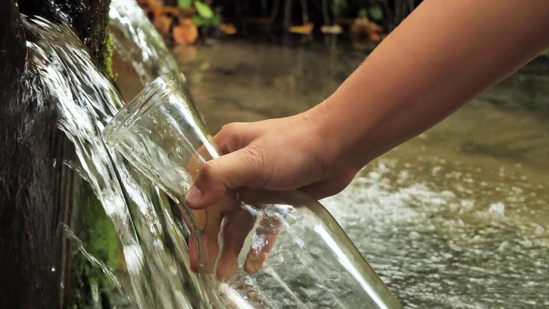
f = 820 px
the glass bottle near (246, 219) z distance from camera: 0.528 meters
